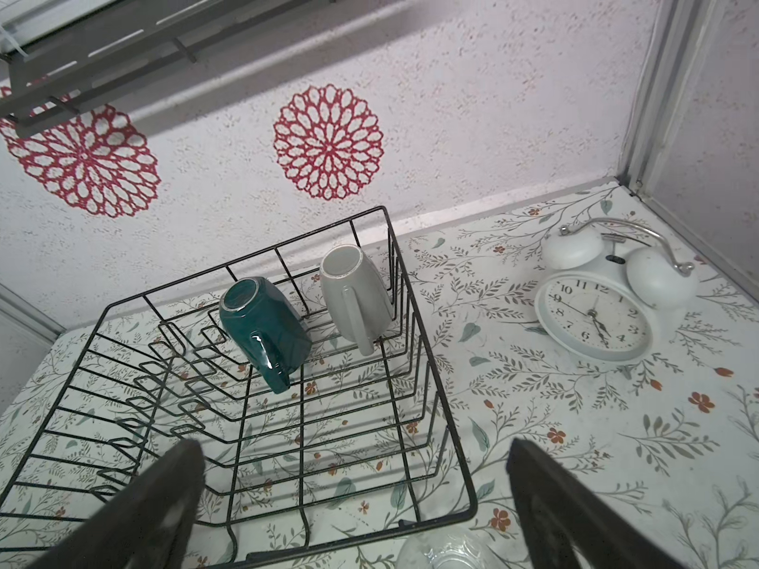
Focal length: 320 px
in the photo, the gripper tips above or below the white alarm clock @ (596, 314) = below
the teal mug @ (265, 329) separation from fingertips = 301 mm
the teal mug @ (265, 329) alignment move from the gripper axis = left: 110 mm, then down: 130 mm
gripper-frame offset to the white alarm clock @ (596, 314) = right: 229 mm, then down: 78 mm, then forward: 199 mm
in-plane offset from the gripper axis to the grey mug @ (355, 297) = left: 4 mm, then down: 90 mm
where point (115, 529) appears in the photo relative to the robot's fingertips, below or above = below
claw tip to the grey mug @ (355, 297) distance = 266 mm
